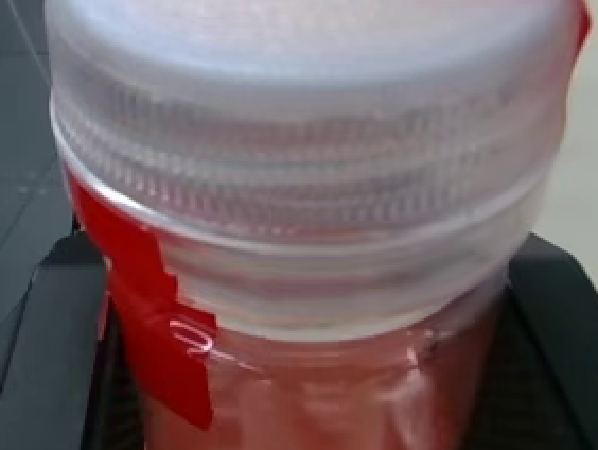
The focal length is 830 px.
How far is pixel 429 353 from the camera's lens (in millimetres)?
68

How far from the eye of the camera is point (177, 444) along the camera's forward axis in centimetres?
7.4

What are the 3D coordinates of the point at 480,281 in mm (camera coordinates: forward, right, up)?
(66, 14, -4)

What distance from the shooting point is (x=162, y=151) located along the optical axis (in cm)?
5.5

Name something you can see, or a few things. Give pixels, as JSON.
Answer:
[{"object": "cap", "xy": [310, 41]}]

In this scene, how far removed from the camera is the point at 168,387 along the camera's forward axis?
2.68 inches

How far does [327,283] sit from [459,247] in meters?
0.010

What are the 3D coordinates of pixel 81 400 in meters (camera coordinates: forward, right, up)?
(0.058, -0.015, -0.012)

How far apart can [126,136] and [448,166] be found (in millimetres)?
22

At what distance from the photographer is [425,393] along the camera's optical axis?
0.232 feet

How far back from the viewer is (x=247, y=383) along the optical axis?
0.065m

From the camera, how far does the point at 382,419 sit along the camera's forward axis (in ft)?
0.230

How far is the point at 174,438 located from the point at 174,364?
0.011 m

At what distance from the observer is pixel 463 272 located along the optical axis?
6.4cm
